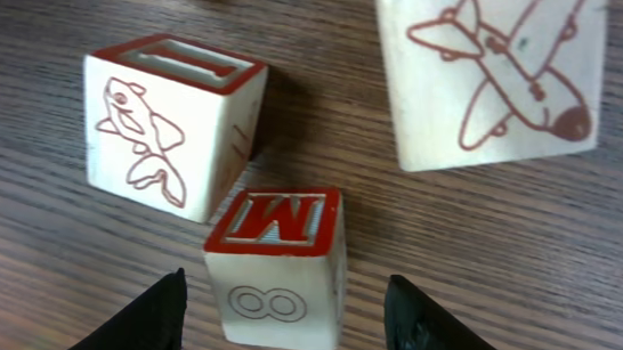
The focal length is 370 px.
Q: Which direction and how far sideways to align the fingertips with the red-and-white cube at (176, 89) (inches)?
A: left by 0.8 inches
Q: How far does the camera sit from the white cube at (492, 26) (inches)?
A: 2.1 inches
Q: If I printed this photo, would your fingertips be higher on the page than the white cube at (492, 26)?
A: no
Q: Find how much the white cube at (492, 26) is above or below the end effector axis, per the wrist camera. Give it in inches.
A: up by 2.6 inches
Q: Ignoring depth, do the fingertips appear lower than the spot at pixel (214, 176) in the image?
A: yes
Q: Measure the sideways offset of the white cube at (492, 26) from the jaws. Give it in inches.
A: right by 1.2 inches
